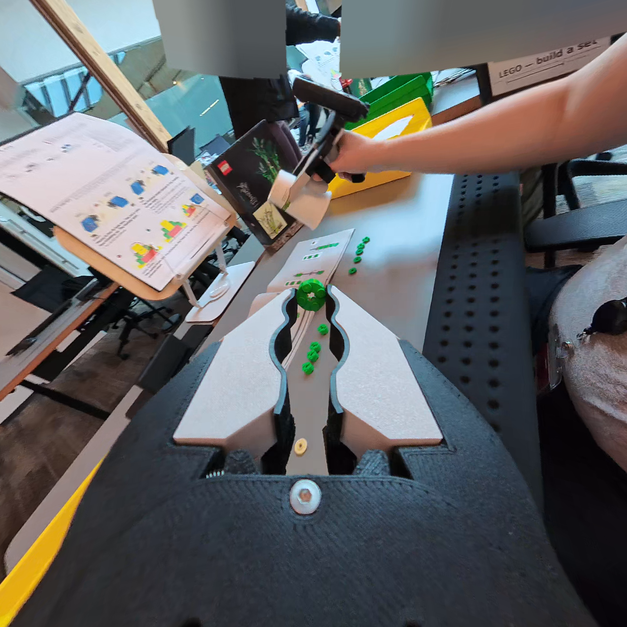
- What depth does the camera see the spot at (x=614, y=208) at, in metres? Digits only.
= 0.429
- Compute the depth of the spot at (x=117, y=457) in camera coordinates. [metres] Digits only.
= 0.061
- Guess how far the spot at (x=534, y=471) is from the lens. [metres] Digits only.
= 0.202
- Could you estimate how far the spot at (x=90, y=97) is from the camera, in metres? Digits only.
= 3.478
